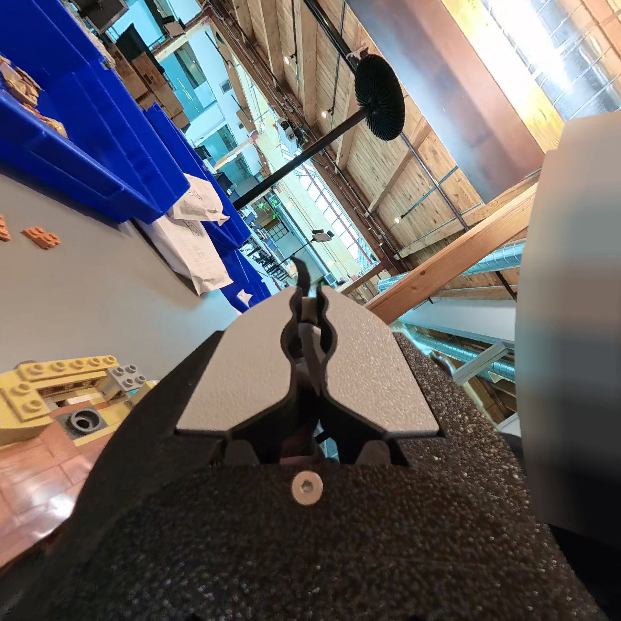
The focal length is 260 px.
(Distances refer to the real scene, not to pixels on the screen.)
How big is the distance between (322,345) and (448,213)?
4699 mm

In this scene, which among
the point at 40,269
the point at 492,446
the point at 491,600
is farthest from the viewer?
the point at 40,269

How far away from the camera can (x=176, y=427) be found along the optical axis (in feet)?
0.21

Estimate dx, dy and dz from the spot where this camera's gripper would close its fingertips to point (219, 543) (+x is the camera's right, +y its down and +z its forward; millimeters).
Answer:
(-14, 49, -101)

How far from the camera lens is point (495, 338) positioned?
302.1 cm

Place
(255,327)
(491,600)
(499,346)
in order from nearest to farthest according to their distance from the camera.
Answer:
(491,600), (255,327), (499,346)

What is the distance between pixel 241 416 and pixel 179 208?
1.440 feet

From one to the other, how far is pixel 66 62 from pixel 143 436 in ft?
1.95

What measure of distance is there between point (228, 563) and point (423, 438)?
0.05 meters

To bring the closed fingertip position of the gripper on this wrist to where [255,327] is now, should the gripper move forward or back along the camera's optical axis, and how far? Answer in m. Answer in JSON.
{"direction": "back", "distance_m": 0.047}

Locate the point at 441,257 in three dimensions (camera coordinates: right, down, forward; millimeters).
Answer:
(837, -335, 1662)

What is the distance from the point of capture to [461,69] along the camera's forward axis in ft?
5.97

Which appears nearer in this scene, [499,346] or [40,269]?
[40,269]

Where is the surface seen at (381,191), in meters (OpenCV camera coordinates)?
(1.325, -2.208, 4.839)

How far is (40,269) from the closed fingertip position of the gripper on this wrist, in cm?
20.1

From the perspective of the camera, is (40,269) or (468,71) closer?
(40,269)

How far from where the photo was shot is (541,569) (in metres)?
0.04

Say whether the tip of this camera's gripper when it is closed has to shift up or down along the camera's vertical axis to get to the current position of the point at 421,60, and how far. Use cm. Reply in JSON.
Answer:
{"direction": "up", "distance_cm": 177.0}

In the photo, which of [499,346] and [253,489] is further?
[499,346]

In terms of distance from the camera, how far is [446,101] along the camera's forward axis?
185.7 centimetres

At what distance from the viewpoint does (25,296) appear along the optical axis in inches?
6.55

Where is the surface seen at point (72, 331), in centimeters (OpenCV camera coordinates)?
(-16.4, 1.4, 18.0)

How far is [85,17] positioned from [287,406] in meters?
3.31

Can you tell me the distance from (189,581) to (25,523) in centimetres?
8.2

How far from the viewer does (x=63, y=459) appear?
0.10 metres

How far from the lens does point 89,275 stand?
0.23 meters

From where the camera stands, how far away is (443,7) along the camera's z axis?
1.79 meters
